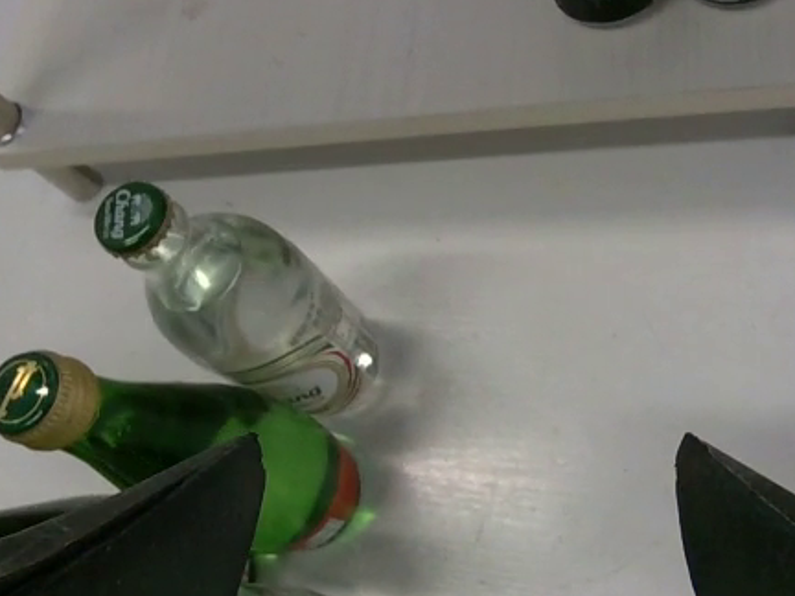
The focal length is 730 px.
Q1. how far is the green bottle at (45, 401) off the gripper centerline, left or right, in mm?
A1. Just about 119 millimeters left.

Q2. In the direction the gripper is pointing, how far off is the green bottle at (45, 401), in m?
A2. About 0.038 meters, forward only.

